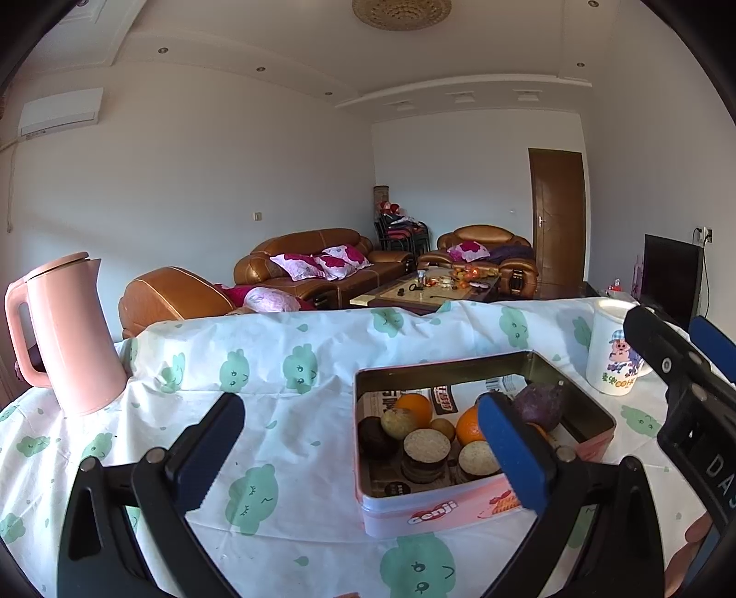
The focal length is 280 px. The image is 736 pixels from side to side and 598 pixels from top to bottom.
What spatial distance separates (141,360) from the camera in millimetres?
333

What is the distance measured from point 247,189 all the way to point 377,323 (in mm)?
2810

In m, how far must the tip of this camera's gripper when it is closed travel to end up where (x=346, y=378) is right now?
0.205

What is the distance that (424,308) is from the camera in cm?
155.2

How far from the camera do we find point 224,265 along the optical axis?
97.19 inches

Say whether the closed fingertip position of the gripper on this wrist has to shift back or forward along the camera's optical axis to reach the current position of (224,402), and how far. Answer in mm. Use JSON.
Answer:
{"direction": "back", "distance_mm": 43}

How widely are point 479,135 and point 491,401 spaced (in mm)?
4715

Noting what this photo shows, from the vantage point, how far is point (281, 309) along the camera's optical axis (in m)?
1.356

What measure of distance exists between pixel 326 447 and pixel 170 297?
116.6 centimetres

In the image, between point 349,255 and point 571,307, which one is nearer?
point 571,307

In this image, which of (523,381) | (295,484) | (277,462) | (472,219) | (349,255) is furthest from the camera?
(472,219)

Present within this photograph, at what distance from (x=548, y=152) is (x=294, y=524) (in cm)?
478.1

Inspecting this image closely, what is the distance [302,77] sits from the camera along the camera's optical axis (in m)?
2.456

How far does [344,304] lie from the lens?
245.2 centimetres

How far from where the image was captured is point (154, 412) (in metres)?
0.254

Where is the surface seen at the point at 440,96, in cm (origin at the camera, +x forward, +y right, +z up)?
(299.2, 115.2, 310.6)

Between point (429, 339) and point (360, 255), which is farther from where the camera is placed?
point (360, 255)

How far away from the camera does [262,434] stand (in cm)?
24.4

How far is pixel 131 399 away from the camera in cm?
25.9

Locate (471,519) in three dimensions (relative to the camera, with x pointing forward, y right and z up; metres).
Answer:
(0.137, 0.072, -0.133)

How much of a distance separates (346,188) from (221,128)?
6.924ft

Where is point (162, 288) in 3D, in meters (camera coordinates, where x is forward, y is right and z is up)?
(1.068, -0.916, 0.123)

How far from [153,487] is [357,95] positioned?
4.430m

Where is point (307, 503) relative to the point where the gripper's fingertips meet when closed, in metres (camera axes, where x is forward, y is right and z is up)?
(0.038, -0.038, -0.102)

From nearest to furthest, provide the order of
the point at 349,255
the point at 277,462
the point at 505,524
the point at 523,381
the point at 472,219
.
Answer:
1. the point at 505,524
2. the point at 277,462
3. the point at 523,381
4. the point at 349,255
5. the point at 472,219

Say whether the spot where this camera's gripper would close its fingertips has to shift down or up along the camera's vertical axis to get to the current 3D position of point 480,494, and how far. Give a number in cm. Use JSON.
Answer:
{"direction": "down", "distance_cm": 7.0}

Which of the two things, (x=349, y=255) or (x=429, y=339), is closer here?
(x=429, y=339)
